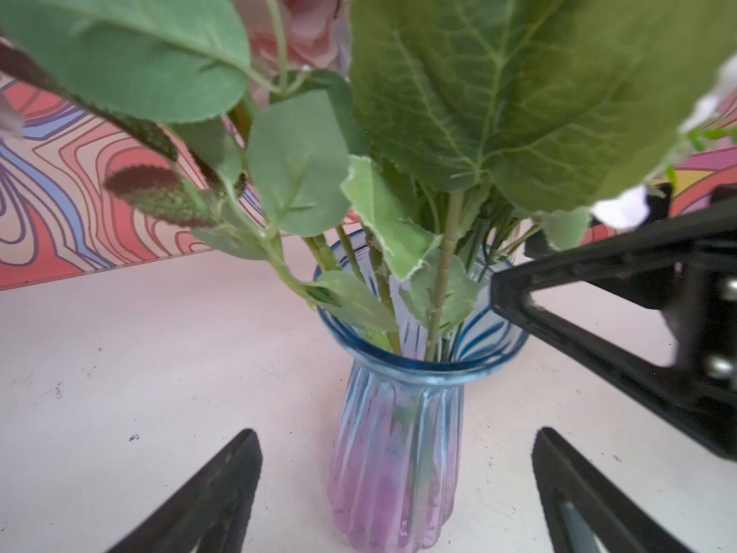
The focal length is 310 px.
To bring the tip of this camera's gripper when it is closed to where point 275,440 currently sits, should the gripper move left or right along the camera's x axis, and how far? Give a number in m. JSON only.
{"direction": "left", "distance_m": 0.096}

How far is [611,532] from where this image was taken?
0.186 feet

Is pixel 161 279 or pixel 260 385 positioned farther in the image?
pixel 161 279

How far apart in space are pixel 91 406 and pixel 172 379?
0.227 feet

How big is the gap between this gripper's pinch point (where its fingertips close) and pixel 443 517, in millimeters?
189

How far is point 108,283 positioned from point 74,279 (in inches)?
2.05

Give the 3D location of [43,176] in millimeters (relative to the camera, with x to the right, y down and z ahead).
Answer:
(-435, -126, 459)

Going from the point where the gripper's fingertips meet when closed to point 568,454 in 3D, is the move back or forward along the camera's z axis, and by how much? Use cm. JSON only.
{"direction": "back", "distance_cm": 2.0}

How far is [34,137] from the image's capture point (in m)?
0.437

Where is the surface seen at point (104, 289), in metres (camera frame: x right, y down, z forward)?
(-0.372, 0.017, 0.478)

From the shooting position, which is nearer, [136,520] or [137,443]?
[136,520]

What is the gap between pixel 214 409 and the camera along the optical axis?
0.335 meters

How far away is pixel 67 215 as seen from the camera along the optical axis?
0.490 meters

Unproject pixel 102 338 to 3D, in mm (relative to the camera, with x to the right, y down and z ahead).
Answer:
(-318, 70, 407)

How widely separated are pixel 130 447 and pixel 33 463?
0.240ft

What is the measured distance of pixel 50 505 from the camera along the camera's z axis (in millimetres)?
275

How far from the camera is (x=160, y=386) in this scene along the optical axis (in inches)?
13.99

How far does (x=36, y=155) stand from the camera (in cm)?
44.6

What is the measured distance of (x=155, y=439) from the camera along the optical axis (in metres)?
0.312

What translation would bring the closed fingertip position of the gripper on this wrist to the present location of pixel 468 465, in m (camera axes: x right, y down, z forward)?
(0.088, 0.119, 0.194)

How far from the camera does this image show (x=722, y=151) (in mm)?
407

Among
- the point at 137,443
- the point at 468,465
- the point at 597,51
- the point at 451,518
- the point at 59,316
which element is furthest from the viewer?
the point at 59,316

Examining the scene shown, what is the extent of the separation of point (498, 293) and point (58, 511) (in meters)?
0.371

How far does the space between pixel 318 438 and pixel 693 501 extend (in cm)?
35.3

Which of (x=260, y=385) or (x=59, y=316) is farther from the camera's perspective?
(x=59, y=316)

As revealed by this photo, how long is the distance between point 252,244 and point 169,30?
0.055m

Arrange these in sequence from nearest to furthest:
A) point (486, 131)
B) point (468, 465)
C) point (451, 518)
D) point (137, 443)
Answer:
point (486, 131) < point (451, 518) < point (468, 465) < point (137, 443)
